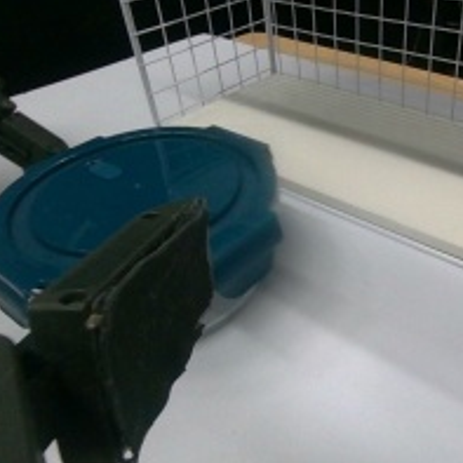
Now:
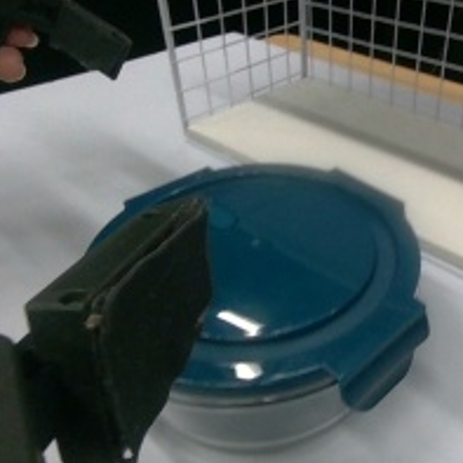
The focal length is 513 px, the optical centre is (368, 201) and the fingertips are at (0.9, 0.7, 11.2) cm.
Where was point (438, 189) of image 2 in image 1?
[403, 171]
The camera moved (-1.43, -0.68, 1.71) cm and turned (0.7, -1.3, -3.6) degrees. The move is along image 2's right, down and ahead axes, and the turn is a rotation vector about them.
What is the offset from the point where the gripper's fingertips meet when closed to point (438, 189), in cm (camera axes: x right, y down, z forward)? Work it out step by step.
Match in image 1: (403, 171)
Lens distortion: small
With the camera's turn undone = (403, 171) rotated by (-0.7, 1.3, 3.6) degrees = (416, 180)
Parallax in x = 416 - 438 = -22 px
Pixels from centre = 416 - 368 = 48 px
Depth = (focal length * move right - pixels from centre * move ahead) / parallax = (513 * (-1.43) - 48 * 1.71) / (-22) = (-733.59 - 82.08) / (-22) = -815.67 / (-22) = 37.1 cm
Right of the camera = (x - centre x) * depth / focal length = (438 - 368) * 37.1 / 513 = 5.1 cm
Down from the camera = (y - centre y) * depth / focal length = (189 - 201) * 37.1 / 513 = -0.9 cm
Offset = (right, down, depth) - fingertips = (5.1, -0.9, 37.1) - (0.9, 0.7, 11.2) = (4.2, -1.6, 25.9) cm
Between the fingers? no
